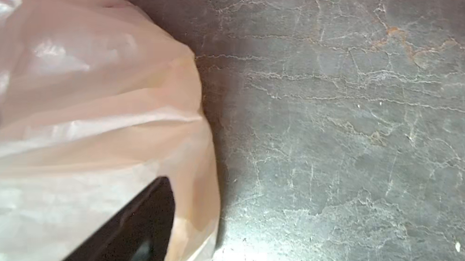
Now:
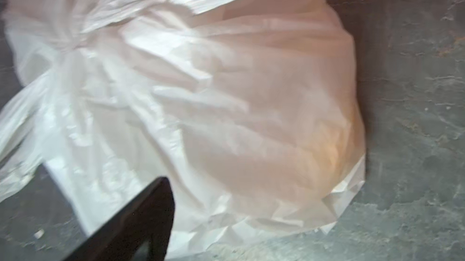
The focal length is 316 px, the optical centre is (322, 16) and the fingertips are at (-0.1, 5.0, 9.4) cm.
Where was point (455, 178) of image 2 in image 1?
[387, 175]
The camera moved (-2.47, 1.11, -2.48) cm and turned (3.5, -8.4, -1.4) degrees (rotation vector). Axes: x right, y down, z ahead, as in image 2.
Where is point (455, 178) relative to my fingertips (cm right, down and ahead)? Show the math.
Match in image 1: (387, 175)
Lens distortion: small
Corrected for the turn = (387, 175) rotated by (-3.5, 8.4, 1.4) degrees = (436, 210)
Shift in y = 210 - 178 = 32 px
Pixels from centre = 210 - 16 = 194 px
Depth = (focal length * move down - pixels from centre * move ahead) / shift = (316 * 1.11 - 194 * (-2.48)) / 32 = (350.76 - (-481.12)) / 32 = 831.88 / 32 = 26.0 cm
Right of the camera ~ 11.0 cm
Down from the camera ~ 12.6 cm
From the fingertips = (right, down, depth) - fingertips = (11.0, 12.6, 26.0) - (-0.1, 5.0, 9.4) = (11.1, 7.6, 16.6) cm
Would the fingertips close on that exact spot? no
